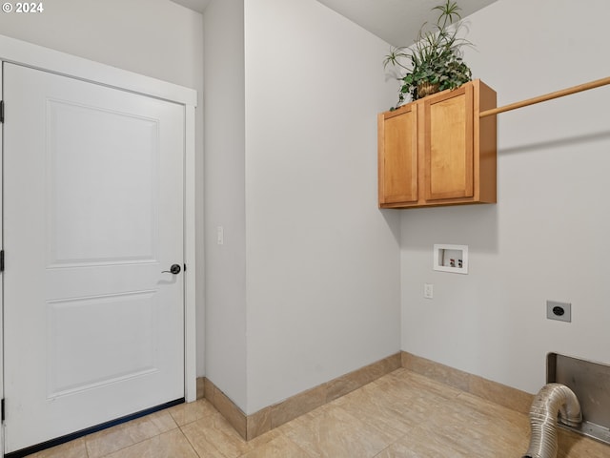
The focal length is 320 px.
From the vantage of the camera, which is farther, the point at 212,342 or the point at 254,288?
the point at 212,342

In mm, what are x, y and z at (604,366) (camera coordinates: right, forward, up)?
(1621, 1713, -745)

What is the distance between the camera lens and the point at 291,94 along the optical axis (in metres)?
2.00

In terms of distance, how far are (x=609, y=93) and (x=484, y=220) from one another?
3.07 feet

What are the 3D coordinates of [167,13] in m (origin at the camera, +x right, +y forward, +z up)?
(-0.92, 2.12, 1.44)

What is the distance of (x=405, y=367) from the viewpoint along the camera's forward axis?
269 centimetres

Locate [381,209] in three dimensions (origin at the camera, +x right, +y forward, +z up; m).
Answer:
(0.63, 2.59, 0.16)

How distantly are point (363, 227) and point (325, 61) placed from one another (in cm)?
121

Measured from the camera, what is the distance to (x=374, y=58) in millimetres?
2533

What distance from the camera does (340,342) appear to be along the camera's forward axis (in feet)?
7.46

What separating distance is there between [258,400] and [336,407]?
0.58 meters

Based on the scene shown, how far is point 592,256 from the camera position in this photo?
1.79m

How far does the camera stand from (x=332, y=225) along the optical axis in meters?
2.23

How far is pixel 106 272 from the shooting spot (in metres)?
1.91

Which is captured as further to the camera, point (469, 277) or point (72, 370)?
point (469, 277)

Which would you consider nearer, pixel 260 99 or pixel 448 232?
pixel 260 99

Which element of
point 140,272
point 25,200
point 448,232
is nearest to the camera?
point 25,200

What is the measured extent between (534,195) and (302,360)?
5.94 feet

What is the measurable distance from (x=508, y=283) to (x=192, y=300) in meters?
2.15

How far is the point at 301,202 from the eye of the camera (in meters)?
2.05

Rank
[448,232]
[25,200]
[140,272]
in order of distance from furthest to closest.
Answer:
[448,232]
[140,272]
[25,200]

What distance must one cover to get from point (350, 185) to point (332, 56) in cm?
91

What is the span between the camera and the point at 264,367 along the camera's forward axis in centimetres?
187
